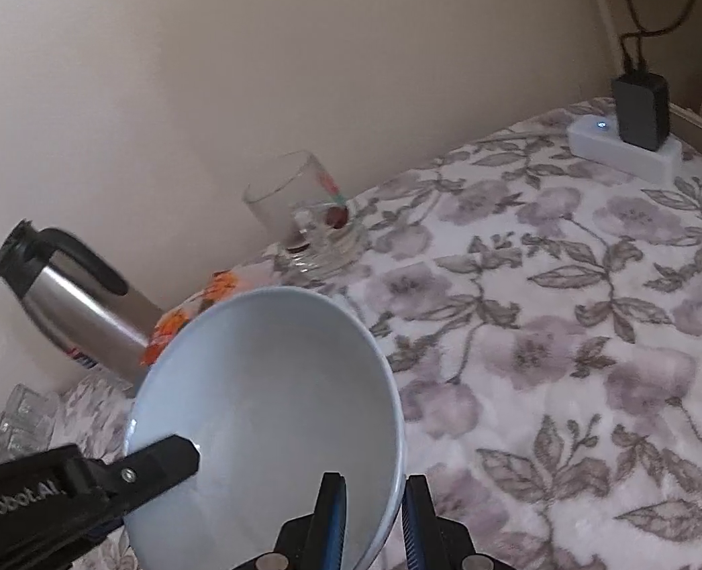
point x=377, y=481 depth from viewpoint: 4.7 inches
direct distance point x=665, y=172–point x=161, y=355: 15.9 inches
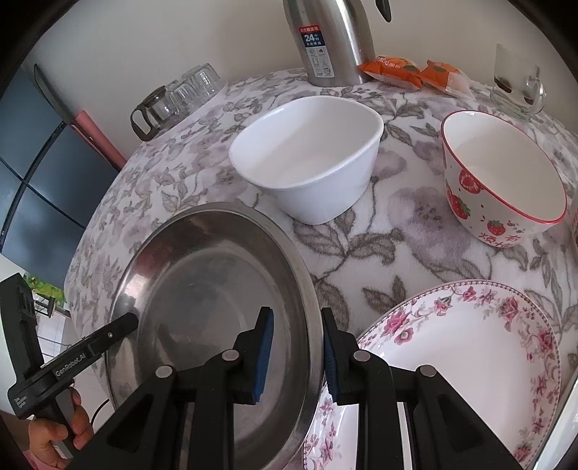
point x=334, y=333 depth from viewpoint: 3.7 inches
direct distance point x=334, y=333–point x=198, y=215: 5.5 inches
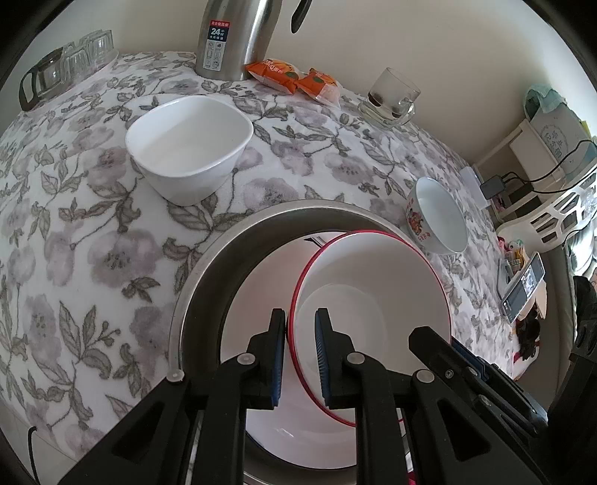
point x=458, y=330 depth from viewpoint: 10.5 inches
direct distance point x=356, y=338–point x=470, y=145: 28.8 inches
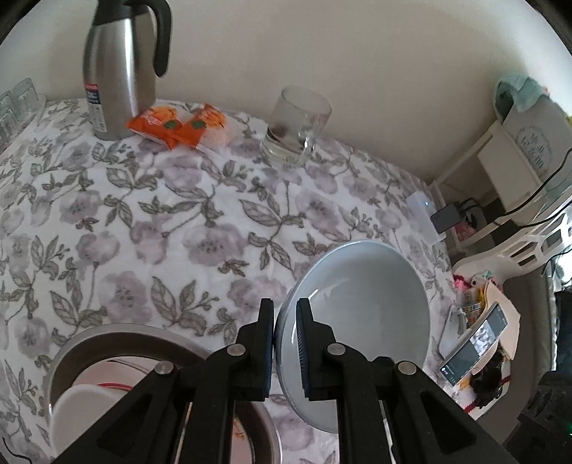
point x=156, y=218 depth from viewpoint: 10.4 inches
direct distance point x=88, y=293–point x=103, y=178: 6.5 inches
